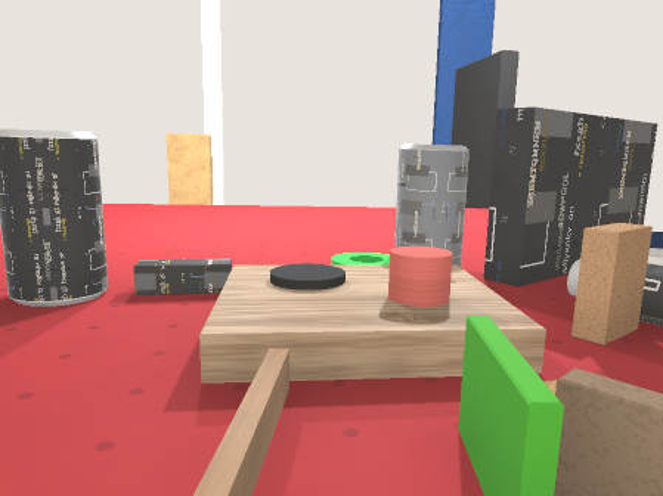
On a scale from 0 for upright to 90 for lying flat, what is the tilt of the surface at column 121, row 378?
90 degrees
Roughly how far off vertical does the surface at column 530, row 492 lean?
0 degrees
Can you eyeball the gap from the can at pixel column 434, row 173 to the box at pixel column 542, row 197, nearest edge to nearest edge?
25 millimeters
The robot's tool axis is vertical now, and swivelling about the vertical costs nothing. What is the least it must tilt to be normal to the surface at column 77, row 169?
90 degrees
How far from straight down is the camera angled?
80 degrees
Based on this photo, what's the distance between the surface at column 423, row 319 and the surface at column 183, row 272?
215 millimeters
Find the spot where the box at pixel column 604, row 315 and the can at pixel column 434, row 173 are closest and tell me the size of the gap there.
156 millimeters
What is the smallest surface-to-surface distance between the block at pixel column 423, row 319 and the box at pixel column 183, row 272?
12 millimeters
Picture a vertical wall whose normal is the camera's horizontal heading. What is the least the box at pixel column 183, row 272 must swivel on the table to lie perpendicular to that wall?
81 degrees
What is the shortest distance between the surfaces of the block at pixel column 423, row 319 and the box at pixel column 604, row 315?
48 millimeters
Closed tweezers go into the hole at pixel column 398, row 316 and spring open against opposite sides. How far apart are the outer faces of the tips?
22 millimeters
